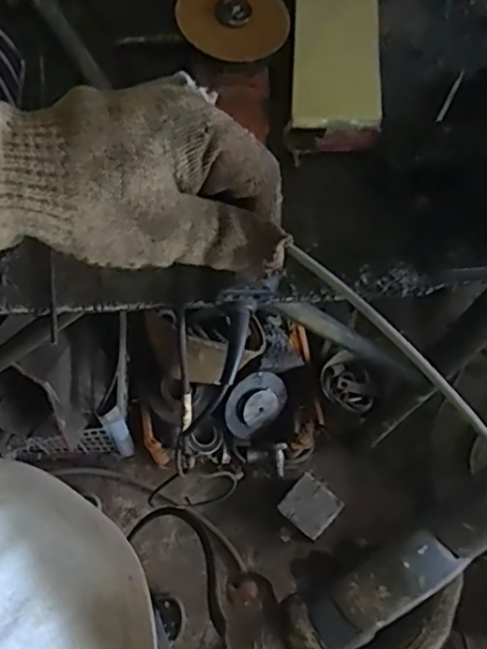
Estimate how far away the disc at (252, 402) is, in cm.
127.0
